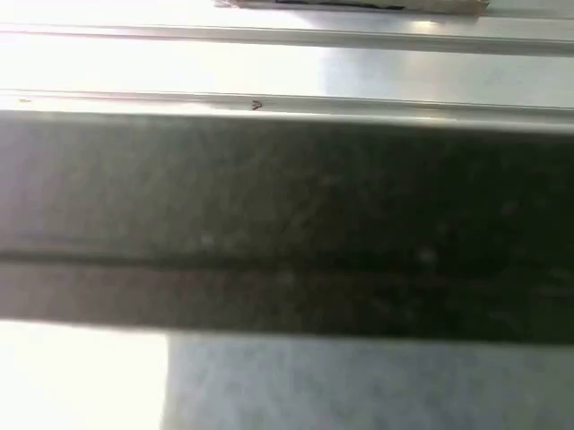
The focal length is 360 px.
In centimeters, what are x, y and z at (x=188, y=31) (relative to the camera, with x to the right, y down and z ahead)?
(-5.6, -10.9, 20.5)

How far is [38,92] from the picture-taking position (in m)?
0.202

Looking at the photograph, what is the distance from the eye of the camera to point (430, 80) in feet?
0.662

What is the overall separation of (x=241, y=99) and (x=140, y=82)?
59 mm

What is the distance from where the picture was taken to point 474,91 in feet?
0.660

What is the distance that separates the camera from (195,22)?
0.204 m

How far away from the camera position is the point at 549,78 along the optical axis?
202 millimetres

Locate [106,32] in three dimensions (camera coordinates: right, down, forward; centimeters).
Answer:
(-10.4, -10.9, 20.5)

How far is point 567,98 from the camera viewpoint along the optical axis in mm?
200

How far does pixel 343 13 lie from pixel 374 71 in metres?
0.039

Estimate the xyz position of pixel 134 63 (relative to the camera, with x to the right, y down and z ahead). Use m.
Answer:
(-0.086, -0.090, 0.203)

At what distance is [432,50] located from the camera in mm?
204

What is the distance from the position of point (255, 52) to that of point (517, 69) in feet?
0.497

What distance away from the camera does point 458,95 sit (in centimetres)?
20.1

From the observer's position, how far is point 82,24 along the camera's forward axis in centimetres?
20.5

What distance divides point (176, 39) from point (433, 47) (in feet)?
0.489

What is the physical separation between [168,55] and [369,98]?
0.386ft
